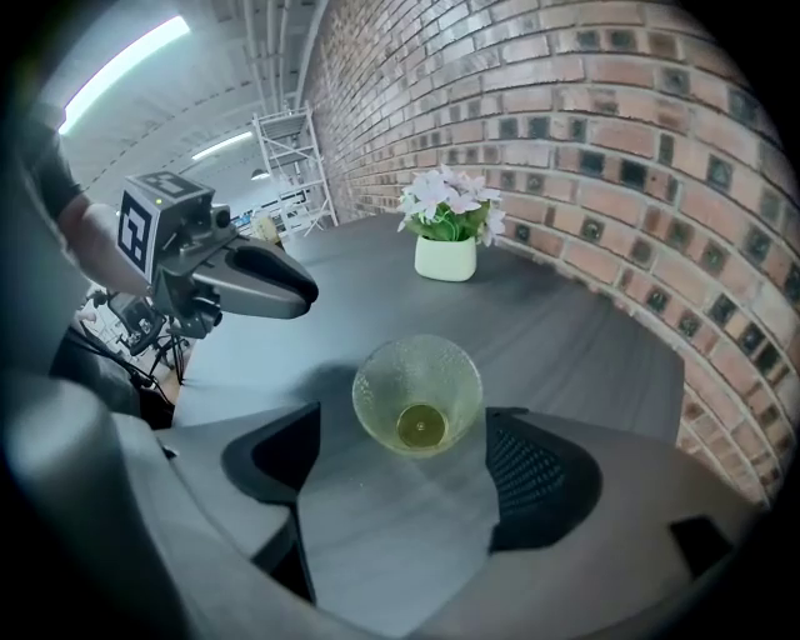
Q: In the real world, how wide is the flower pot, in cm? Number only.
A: 7.4
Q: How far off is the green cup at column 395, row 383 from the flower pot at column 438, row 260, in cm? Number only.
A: 26.5
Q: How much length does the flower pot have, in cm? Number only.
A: 11.8
